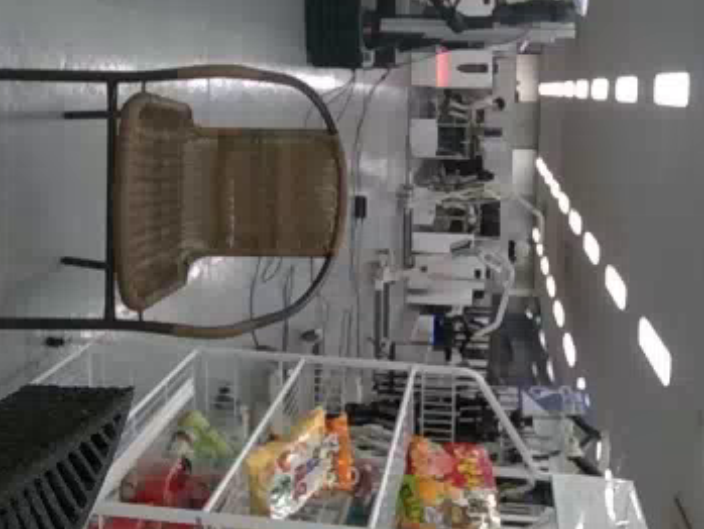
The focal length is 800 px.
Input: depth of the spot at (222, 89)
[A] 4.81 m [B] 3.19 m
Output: B
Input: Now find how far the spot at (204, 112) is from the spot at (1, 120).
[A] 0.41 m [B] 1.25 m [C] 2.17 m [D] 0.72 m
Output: B
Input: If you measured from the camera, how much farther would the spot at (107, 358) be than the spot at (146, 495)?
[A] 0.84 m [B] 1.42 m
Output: A
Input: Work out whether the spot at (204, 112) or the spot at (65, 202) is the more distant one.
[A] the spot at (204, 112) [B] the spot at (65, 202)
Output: A
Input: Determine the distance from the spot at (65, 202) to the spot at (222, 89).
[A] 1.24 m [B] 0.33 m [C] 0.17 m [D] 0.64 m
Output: A
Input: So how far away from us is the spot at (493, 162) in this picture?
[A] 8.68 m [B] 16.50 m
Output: A
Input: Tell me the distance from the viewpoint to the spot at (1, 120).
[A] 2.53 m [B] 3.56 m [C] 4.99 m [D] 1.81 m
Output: D
